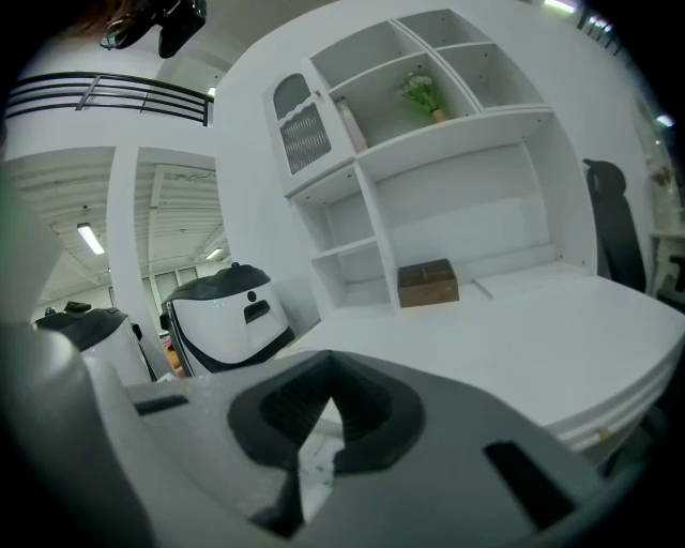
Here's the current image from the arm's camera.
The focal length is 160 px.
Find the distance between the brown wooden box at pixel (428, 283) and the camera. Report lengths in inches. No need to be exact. 19 in
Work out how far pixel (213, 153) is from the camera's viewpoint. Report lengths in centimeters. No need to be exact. 112 cm
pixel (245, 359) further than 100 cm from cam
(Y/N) N
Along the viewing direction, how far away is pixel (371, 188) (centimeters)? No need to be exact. 51 cm
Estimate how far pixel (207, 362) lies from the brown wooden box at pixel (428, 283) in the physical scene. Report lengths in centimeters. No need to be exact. 91 cm
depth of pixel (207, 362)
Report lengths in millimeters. 521 mm
